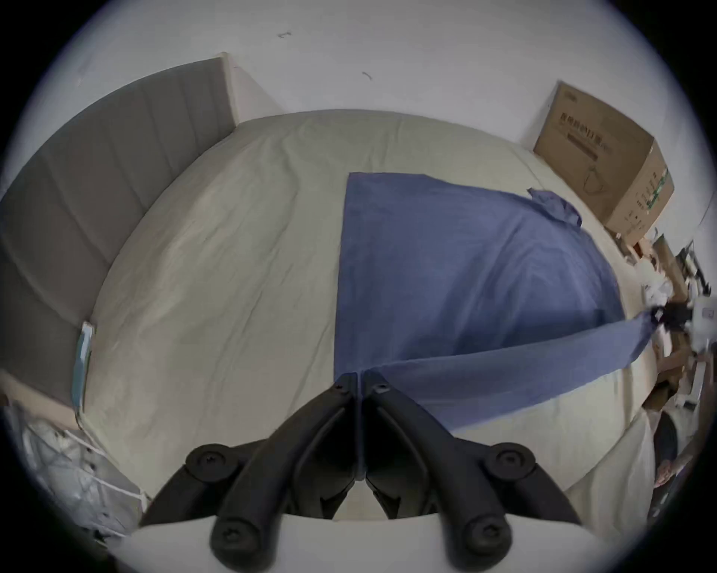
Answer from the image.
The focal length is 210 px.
| the point at (302, 174) z distance from camera (mm) | 357 |
| dist the point at (204, 417) to the point at (208, 368) (mm) | 52 |
| the point at (278, 391) distance from viewpoint (mm) | 169 |
| the point at (208, 368) z distance from camera (mm) | 174 |
| farther item, the point at (258, 439) vs the point at (488, 156) | point at (488, 156) |
| point-to-point distance the point at (488, 156)–the point at (278, 288) (mm) | 685 |
